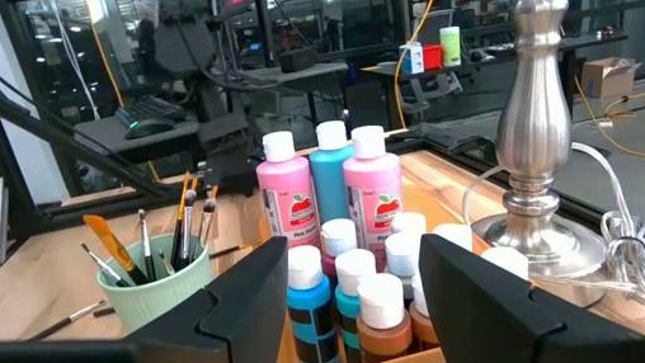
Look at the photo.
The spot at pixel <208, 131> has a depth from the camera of 452 mm.
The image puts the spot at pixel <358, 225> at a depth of 356 mm.
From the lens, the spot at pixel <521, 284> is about 75 mm away.
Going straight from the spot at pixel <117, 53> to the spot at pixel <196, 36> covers 3514 mm.
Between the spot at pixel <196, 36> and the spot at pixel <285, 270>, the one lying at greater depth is the spot at pixel <196, 36>.
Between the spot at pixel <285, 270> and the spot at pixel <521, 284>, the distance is 50 mm.
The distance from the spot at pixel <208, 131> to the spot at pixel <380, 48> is 3480 mm.
